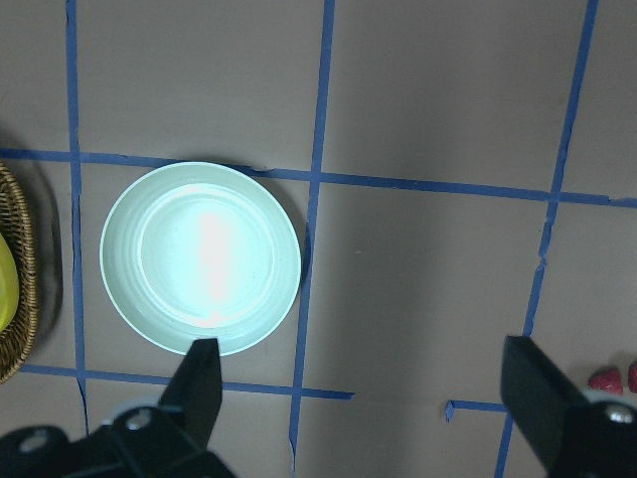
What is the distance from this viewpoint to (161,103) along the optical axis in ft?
1.484

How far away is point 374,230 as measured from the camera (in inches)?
18.64

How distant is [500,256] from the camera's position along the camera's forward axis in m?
0.475

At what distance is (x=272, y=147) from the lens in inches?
18.04

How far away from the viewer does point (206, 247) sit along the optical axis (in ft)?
1.562

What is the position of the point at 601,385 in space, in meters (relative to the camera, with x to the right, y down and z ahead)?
(0.300, 0.156, 0.492)

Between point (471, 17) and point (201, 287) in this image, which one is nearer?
point (471, 17)

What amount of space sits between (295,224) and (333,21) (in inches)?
7.65

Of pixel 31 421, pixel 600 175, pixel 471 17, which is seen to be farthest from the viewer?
pixel 31 421

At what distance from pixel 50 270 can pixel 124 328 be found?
3.77 inches

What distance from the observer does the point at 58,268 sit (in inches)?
19.34

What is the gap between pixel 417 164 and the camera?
1.502ft

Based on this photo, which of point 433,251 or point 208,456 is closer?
point 208,456

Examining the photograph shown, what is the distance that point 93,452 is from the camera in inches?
3.92

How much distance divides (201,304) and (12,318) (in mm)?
191

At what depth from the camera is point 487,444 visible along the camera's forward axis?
52.5cm

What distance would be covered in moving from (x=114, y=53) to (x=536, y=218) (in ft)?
1.440

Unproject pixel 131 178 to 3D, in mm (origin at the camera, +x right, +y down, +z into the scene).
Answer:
(-186, -60, 469)

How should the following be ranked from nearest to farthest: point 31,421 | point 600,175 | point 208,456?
1. point 208,456
2. point 600,175
3. point 31,421

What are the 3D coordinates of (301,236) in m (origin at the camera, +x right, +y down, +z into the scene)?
(-0.017, -0.002, 0.477)

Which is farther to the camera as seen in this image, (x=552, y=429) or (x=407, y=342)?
(x=407, y=342)

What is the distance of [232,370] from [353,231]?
201mm

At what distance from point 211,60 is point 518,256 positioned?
35.7 centimetres
